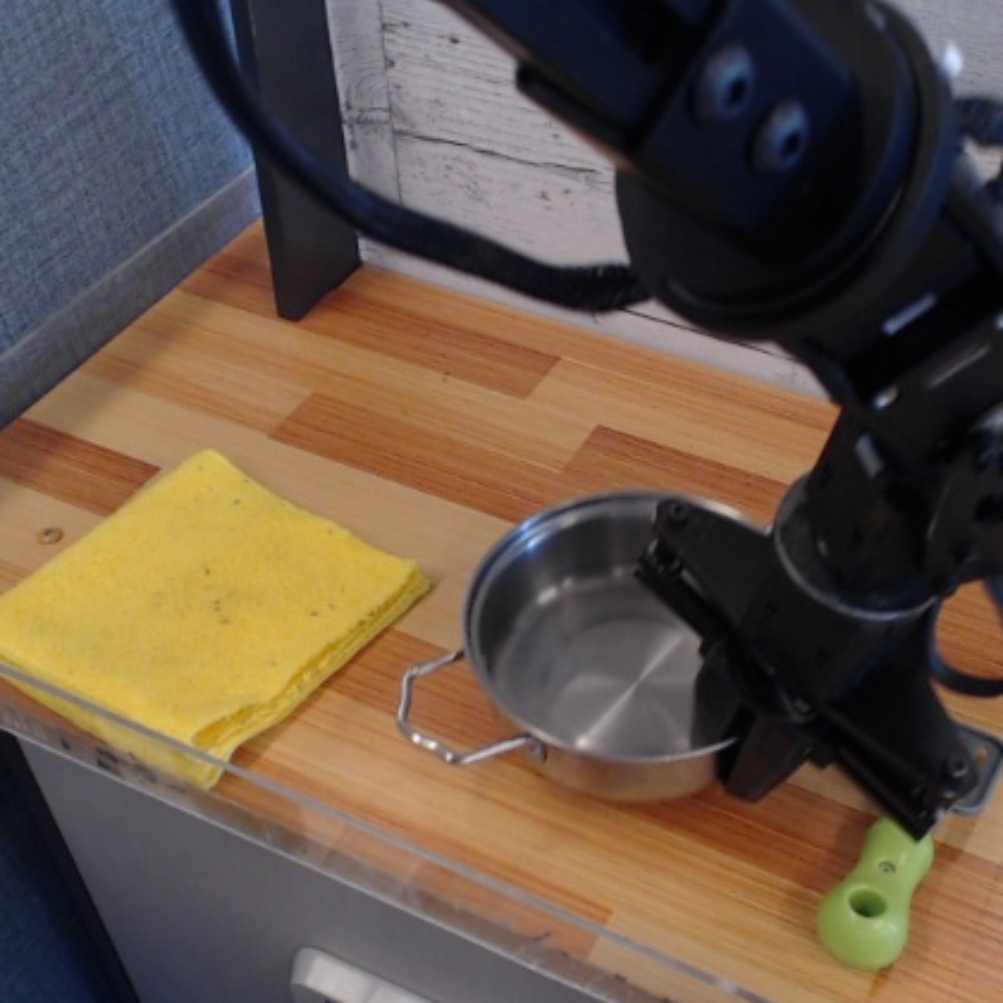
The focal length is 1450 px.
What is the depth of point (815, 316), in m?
0.190
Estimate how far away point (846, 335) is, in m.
0.222
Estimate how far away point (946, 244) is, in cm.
21.0
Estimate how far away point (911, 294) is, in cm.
21.9
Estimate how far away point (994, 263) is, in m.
0.224
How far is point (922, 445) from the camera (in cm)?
25.1
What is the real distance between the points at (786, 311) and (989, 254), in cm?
5.2
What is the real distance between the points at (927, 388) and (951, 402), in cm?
0.8
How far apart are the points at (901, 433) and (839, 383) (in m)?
0.023
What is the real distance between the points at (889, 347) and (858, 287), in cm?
4.5
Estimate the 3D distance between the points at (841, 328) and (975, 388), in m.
0.031
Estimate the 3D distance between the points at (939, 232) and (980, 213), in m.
0.008
